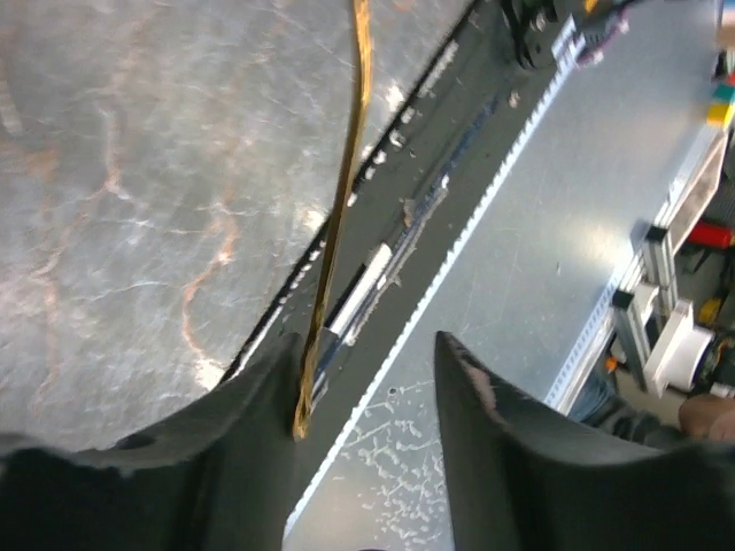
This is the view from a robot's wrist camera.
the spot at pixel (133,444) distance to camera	7.0 centimeters
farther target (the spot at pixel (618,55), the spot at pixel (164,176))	the spot at pixel (618,55)
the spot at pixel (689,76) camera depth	64.3 centimeters
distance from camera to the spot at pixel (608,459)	4.3 centimeters
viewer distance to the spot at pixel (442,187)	36.2 centimeters
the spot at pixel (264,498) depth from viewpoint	9.1 centimeters
